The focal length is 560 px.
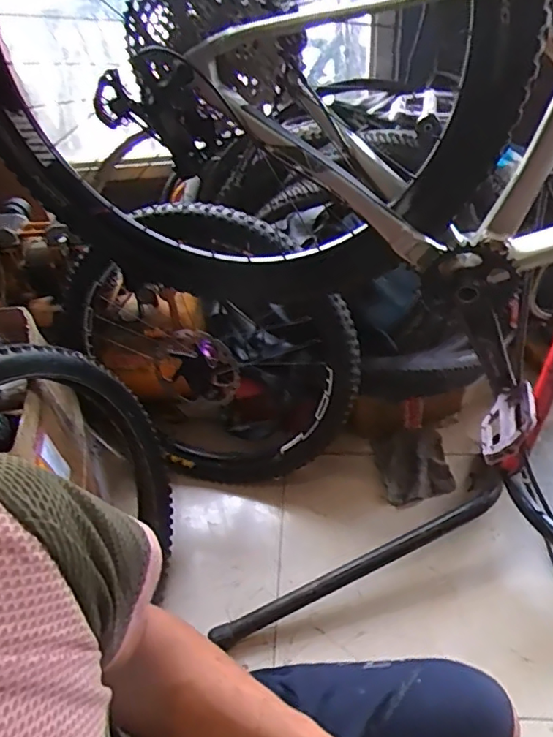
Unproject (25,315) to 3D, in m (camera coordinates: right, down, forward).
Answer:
(-0.537, -0.114, 1.191)

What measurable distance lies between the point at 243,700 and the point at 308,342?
0.825m

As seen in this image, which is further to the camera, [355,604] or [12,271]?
[12,271]

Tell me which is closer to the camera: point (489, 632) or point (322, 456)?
point (489, 632)

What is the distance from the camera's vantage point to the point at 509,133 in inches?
25.06

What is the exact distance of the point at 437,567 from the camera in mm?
1203

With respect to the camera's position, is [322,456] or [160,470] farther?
[322,456]

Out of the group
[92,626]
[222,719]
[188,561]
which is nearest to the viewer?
[92,626]

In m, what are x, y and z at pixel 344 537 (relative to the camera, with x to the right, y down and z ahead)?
(0.158, 0.390, 1.283)

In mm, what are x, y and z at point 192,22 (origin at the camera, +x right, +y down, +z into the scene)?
(-94, -388, 622)

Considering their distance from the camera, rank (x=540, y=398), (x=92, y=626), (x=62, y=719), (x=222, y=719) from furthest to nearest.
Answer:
(x=540, y=398) > (x=222, y=719) > (x=92, y=626) > (x=62, y=719)

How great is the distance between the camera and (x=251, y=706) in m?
0.403

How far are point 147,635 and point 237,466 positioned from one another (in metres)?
0.949

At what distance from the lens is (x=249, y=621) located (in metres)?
1.121

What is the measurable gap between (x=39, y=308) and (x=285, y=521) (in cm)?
81.6

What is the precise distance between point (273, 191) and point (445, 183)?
73.7 cm

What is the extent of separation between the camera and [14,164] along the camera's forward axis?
774 mm

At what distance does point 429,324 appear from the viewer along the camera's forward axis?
1331 mm

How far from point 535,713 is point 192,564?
0.729 metres

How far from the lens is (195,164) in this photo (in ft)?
2.163

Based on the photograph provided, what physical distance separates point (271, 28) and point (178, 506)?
1040mm

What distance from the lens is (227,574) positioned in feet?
4.127

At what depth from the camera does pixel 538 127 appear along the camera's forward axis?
631 millimetres
